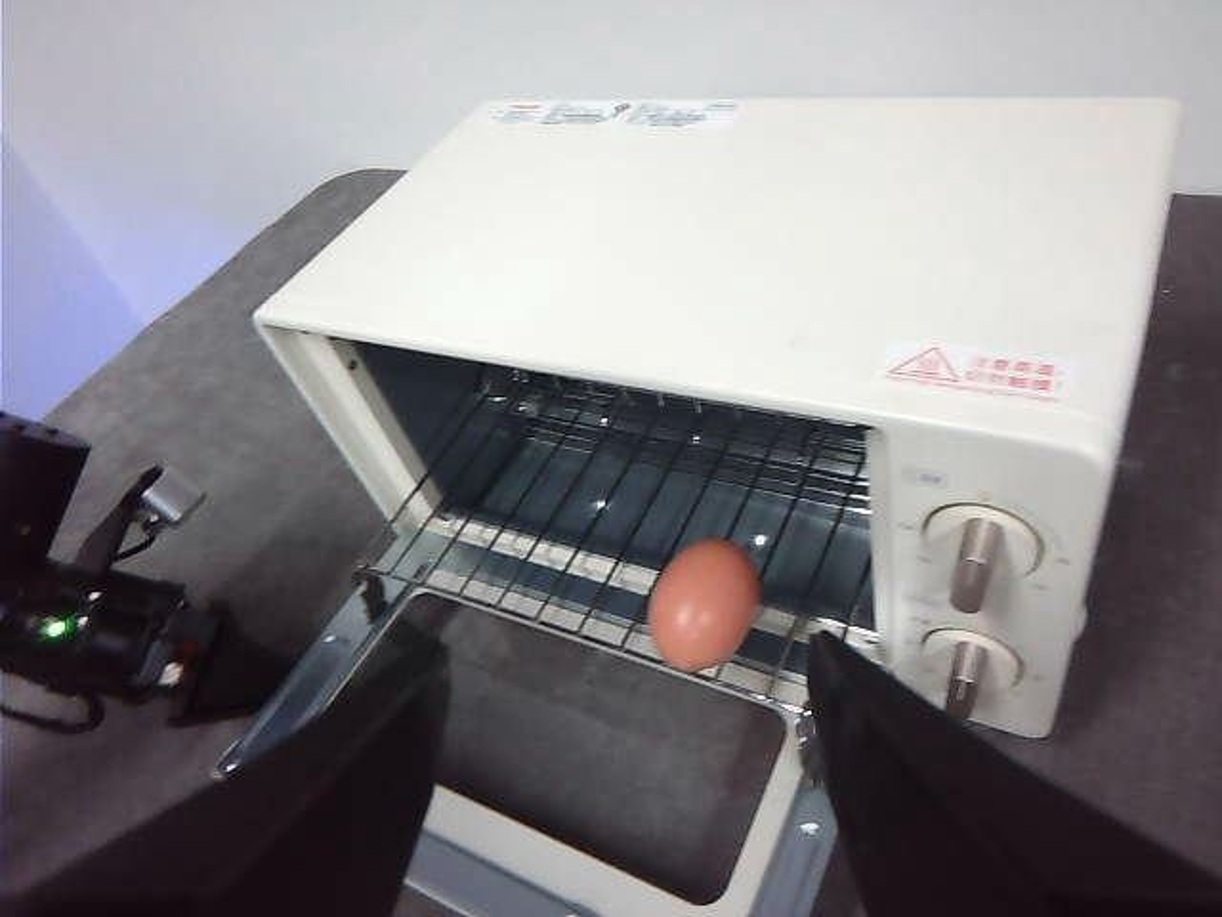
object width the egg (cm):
4.3
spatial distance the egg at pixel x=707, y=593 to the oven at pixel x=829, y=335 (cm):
11.9
